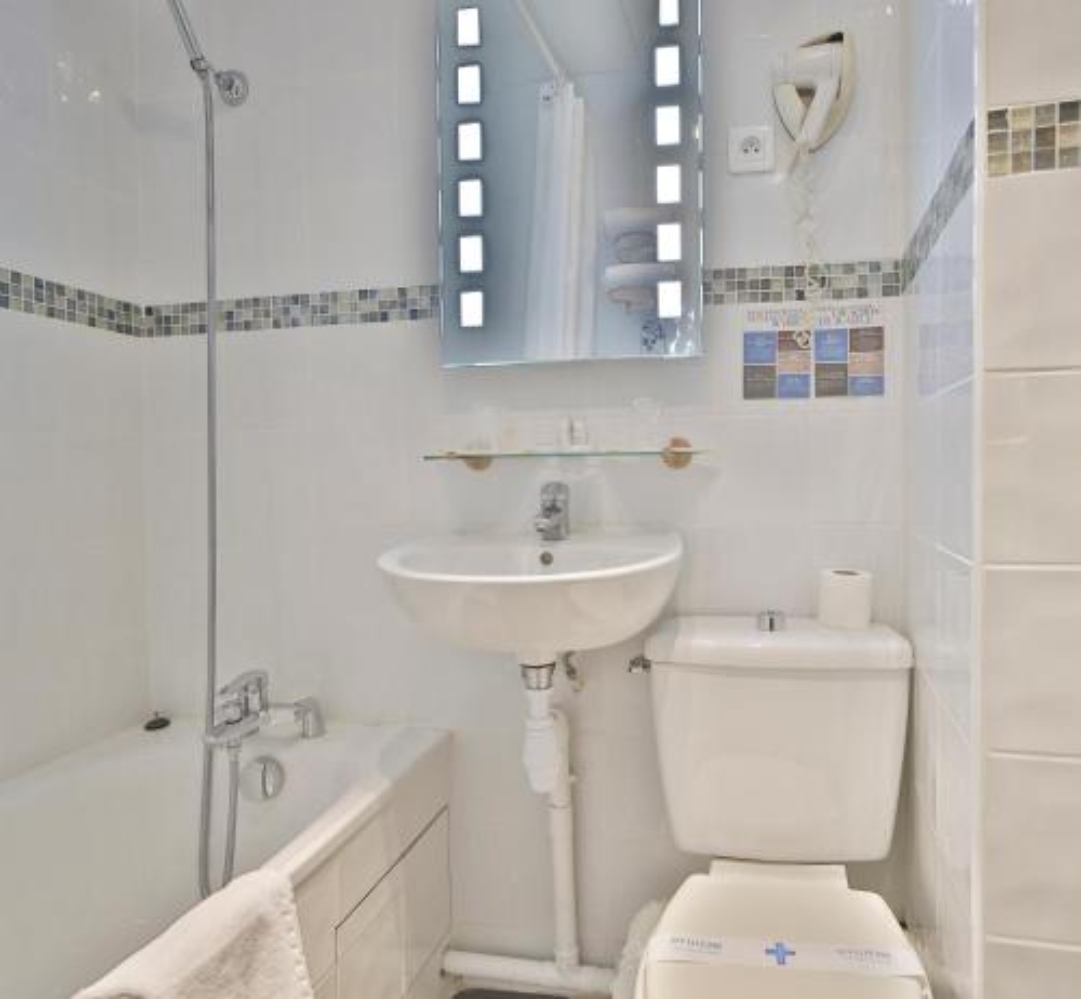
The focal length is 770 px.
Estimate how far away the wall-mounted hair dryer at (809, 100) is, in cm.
135.9
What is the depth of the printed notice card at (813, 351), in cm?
139.6
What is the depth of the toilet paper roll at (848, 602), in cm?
132.9
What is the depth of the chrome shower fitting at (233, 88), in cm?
148.3
